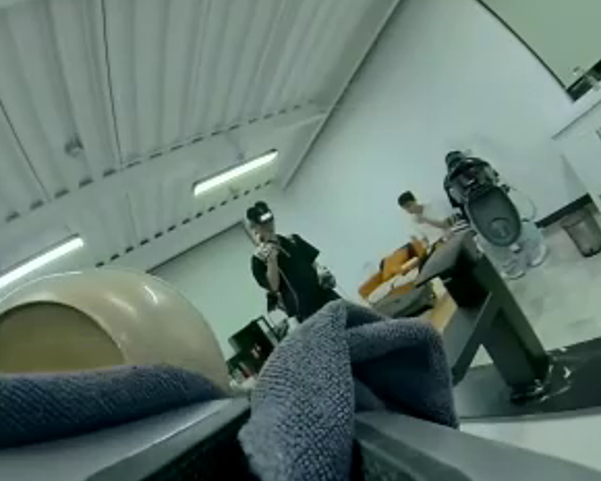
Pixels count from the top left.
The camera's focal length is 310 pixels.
Input: How far into the scene is pixel (535,237), counting from the camera? Answer in a sentence.
Output: Pixel (535,237) sits 8 feet from the camera.
Input: Which is nearer in depth, pixel (488,152) or pixel (550,270)? Answer in a sentence.
Output: The nearer to the camera, of pixel (488,152) and pixel (550,270), is pixel (550,270).
Input: Need the farther of pixel (384,79) and pixel (83,187) from the camera. Answer in a sentence.
Output: Ranking pixel (384,79) and pixel (83,187) by depth, the farther comes out as pixel (384,79).
Input: Is pixel (77,200) less than 5 feet from the camera?
Output: no
Input: Depth to pixel (199,181), please. Answer in a sentence.
Output: The z-distance from the camera to pixel (199,181) is 10 feet.
